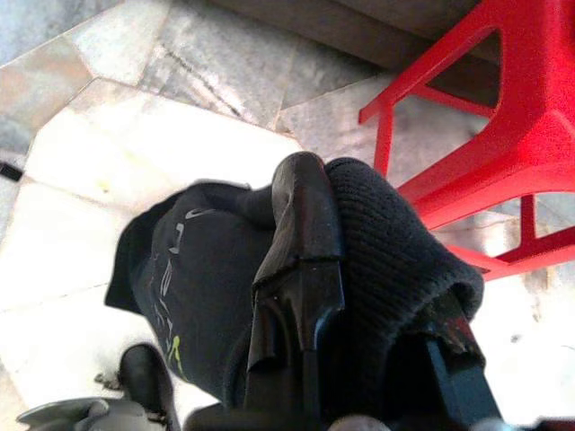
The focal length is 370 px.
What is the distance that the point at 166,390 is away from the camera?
580 mm

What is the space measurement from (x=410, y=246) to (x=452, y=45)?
1.958ft

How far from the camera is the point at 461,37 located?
537mm

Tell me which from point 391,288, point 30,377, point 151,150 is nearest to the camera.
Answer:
point 391,288

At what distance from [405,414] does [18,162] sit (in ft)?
2.56

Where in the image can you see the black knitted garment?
[216, 287]

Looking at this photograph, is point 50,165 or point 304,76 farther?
point 304,76

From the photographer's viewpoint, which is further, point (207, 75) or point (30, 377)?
point (207, 75)

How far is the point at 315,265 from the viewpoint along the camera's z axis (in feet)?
0.20

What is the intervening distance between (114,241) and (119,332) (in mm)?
157

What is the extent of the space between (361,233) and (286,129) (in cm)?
72.0

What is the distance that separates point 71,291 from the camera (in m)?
0.61

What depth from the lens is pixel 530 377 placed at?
76.9 centimetres

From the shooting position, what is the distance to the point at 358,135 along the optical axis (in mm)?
796

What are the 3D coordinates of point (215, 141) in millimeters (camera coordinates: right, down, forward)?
(-147, -140, 727)

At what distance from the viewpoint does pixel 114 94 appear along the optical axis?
2.329 ft

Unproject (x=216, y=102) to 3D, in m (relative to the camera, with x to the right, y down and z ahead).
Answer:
(-0.149, -0.223, 0.747)

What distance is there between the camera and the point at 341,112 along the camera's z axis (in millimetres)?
801
